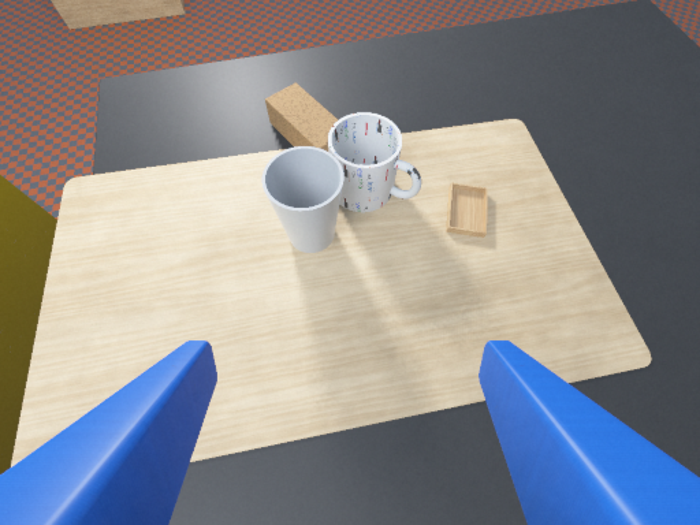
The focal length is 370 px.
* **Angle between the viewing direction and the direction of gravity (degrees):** 27
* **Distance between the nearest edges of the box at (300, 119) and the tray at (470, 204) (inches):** 5
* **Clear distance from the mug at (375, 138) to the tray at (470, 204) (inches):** 2
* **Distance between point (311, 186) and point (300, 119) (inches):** 4
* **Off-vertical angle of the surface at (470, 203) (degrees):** 90
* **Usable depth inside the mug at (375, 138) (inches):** 3
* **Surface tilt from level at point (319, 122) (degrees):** 0
